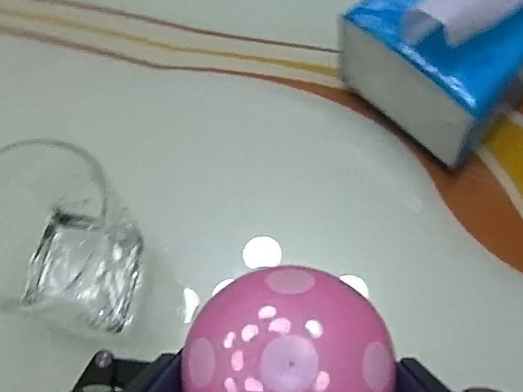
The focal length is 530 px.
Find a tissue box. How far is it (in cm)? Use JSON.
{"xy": [443, 92], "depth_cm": 25.8}
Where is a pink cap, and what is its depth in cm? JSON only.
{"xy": [285, 357], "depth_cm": 12.4}
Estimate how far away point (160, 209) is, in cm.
30.8
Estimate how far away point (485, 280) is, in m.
0.290
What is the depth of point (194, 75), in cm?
34.0
